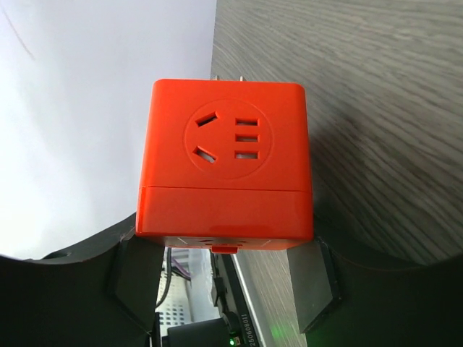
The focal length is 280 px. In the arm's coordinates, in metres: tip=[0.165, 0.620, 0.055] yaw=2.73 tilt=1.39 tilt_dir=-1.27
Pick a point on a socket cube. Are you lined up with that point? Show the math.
Socket cube: pixel (225, 167)
Going straight down, the gripper lands at: (290, 205)
Error right in the picture: about 0.051 m, ignoring height (the point only appears left of the landing spot because of the viewpoint)
Error up in the picture: about 0.022 m
Picture right, in the arm's axes = (cos(yaw), sin(yaw)) = (cos(2.73), sin(2.73)) = (-0.916, 0.400)
Picture up, in the arm's axes = (-sin(yaw), cos(yaw)) = (-0.400, -0.916)
Move = error right * picture right + error up * picture up = 0.051 * (-0.916, 0.400) + 0.022 * (-0.400, -0.916) = (-0.056, 0.000) m
Goal = tip + move = (0.165, 0.620) + (-0.056, 0.000) = (0.109, 0.620) m
Length of the move = sqrt((-0.056)^2 + 0.000^2) = 0.056 m
Lined up (within 0.02 m)? 0.056 >= 0.02, so no
